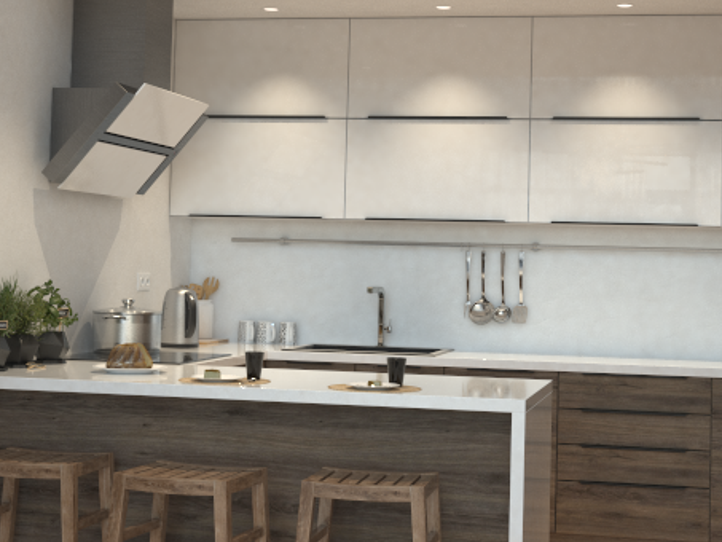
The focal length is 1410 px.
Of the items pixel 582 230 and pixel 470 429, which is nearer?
pixel 470 429

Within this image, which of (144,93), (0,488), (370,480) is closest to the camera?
(370,480)

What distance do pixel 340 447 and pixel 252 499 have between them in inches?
13.7

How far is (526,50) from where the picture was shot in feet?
21.0

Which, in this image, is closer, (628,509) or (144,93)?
(144,93)

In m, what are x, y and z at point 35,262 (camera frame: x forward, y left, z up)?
(5.47, 1.24, 0.04)

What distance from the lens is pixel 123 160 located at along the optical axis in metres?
5.78

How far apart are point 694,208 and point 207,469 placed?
8.99ft

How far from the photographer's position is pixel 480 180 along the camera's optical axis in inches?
253

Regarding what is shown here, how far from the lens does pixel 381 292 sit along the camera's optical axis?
22.1ft

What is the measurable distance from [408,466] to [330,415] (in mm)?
306

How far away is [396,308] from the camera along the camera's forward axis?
270 inches

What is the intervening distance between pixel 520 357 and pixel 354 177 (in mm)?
1141

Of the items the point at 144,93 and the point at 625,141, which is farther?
the point at 625,141

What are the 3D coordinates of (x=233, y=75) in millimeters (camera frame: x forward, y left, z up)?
(6718, 606, 931)

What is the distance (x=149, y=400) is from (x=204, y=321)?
6.87ft

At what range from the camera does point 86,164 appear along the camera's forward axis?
5.52 meters

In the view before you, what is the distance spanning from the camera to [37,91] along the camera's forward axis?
542cm

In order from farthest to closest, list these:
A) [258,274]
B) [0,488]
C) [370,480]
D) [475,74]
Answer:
[258,274] > [475,74] > [0,488] > [370,480]

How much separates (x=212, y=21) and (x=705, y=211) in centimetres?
248

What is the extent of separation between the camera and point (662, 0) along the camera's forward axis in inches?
233

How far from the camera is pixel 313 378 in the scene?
492 cm

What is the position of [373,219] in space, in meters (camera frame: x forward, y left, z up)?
(6.54, -0.06, 0.24)
